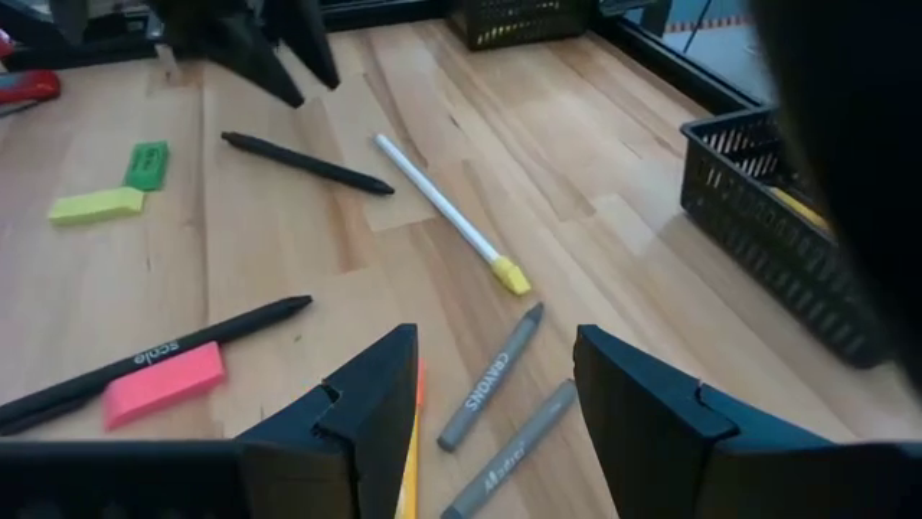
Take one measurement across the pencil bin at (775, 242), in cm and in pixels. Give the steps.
Real span ≈ 12.8 cm
Opposite edges: (709, 119), (814, 334)
Apparent span = √((814 - 709)² + (334 - 119)²) = 239 px
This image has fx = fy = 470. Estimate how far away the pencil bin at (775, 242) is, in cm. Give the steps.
Depth = focal length × real span / apparent span = 470 × 12.8 / 239 = 25.2 cm
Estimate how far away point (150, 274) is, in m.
0.256
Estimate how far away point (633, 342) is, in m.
0.230
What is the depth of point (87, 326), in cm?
23.2
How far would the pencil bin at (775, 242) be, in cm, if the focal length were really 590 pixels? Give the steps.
Depth = focal length × real span / apparent span = 590 × 12.8 / 239 = 31.6 cm
